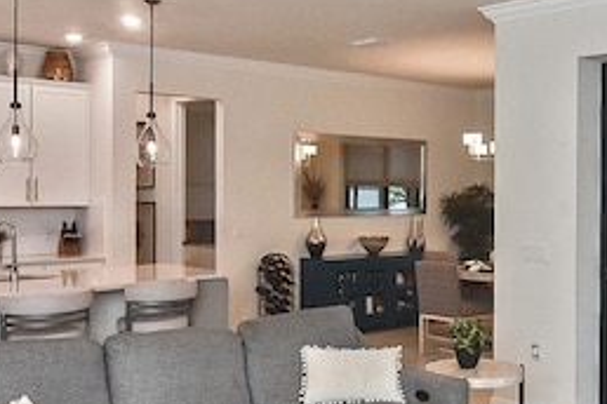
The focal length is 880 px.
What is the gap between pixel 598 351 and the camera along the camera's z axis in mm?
5364

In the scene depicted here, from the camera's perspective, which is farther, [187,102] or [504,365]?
[187,102]

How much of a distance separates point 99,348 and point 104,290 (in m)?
1.62

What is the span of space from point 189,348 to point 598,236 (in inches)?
113

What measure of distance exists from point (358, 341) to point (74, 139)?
4186mm

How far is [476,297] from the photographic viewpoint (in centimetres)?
793

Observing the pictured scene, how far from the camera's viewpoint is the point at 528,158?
557 centimetres

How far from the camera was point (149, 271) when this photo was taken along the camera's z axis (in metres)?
6.02

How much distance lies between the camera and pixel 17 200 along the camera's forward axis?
7.41m

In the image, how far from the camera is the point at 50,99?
7552mm

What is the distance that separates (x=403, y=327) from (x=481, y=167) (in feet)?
7.15

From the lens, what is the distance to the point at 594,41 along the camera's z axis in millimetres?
5177

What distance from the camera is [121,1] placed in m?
5.84

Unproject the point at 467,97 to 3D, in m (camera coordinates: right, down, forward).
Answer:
(1.90, -1.20, 10.09)

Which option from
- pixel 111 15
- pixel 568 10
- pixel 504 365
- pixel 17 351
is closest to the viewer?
pixel 17 351

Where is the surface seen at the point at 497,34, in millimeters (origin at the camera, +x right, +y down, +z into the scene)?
(1286, -1106, 5764)

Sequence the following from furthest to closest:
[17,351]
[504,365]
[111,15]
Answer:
[111,15] → [504,365] → [17,351]

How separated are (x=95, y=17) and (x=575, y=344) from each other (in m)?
3.93

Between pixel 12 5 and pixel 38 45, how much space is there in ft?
5.30

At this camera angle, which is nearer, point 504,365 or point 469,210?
point 504,365

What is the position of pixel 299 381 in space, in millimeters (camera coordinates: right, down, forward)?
(-10, 817, 3969)

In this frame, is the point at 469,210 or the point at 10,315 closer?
the point at 10,315

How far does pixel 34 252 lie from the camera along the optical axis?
7753 mm
